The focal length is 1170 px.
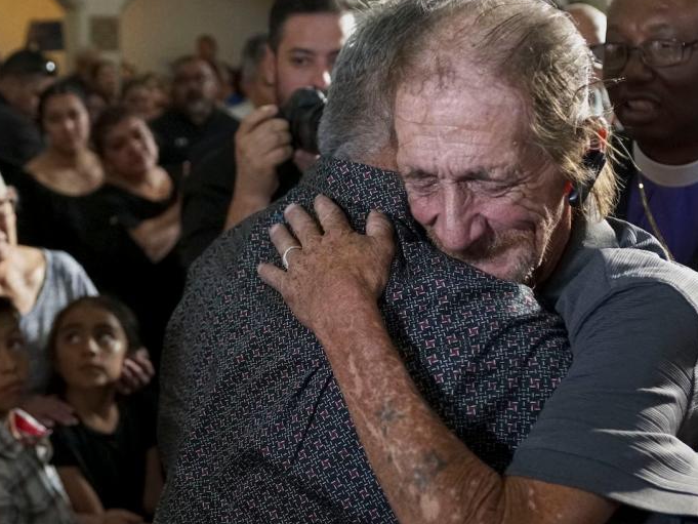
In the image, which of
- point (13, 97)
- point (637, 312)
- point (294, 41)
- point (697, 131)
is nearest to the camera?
point (637, 312)

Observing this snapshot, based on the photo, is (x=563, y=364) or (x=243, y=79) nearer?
(x=563, y=364)

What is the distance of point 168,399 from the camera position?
134 cm

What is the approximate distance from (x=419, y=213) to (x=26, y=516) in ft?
4.57

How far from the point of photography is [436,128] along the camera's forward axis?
1.09 meters

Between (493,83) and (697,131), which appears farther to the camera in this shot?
(697,131)

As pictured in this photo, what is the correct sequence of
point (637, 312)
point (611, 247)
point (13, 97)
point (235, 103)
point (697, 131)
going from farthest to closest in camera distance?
point (235, 103), point (13, 97), point (697, 131), point (611, 247), point (637, 312)

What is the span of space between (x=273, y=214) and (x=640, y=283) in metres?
0.37

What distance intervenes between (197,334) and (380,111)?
11.4 inches

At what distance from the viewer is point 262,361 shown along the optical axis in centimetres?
106

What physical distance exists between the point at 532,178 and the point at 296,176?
3.66ft

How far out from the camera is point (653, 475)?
35.6 inches

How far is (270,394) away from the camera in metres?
1.04

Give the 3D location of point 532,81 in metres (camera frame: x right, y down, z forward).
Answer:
(0.17, -0.16, 1.07)

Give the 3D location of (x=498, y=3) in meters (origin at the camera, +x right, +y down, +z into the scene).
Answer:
(0.14, -0.24, 1.08)

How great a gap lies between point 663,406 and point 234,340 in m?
0.39

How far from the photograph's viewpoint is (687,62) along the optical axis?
1934mm

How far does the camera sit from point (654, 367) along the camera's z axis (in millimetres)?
934

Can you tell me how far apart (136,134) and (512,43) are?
10.00ft

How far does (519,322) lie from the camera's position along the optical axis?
971 mm

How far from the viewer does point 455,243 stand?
1.13 metres

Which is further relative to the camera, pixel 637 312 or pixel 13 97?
pixel 13 97

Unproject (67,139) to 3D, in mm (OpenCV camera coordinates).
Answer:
(-995, -431, 4091)
